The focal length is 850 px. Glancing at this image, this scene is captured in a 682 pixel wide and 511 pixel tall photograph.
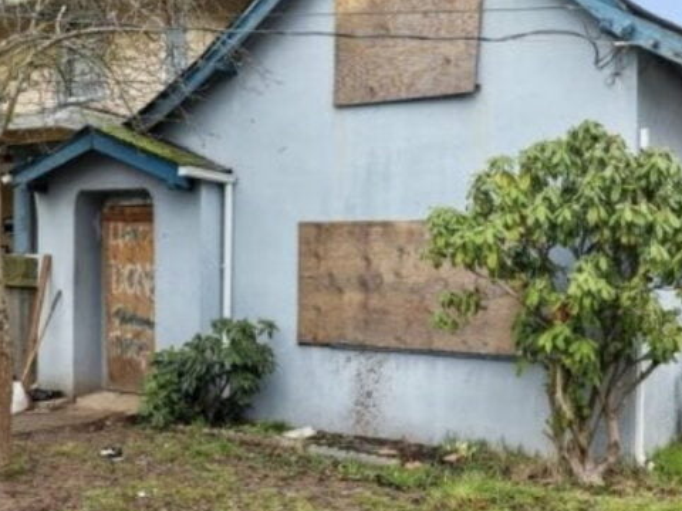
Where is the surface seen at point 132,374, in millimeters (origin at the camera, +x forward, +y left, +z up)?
(10497, 2536, -1442)

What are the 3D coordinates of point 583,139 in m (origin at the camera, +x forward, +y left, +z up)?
(6.64, -1.90, 0.91)

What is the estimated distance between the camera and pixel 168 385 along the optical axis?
8.77 meters

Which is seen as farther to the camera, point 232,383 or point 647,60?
point 232,383

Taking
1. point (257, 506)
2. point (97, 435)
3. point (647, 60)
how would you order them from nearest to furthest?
point (257, 506)
point (647, 60)
point (97, 435)

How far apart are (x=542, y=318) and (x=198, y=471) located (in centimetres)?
310

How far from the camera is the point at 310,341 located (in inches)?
347

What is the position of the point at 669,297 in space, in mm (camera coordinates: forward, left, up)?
(7783, -3006, -380)

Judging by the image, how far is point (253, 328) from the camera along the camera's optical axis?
29.3ft

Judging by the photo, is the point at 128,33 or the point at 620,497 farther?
the point at 128,33

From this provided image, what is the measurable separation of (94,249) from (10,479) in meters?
4.19

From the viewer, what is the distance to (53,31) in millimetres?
7299

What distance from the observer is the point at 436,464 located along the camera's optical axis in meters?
7.39

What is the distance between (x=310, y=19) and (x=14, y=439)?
5.11m

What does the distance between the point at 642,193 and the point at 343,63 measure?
11.3 ft

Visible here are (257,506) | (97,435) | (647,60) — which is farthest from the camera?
(97,435)

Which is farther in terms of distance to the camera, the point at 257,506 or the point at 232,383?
the point at 232,383

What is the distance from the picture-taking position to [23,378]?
10.5 m

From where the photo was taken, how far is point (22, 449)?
7.76 m

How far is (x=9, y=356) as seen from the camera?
6929 mm

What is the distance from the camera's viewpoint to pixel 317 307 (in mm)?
8764

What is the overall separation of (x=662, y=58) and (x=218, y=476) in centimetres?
525

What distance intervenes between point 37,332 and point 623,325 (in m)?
7.18
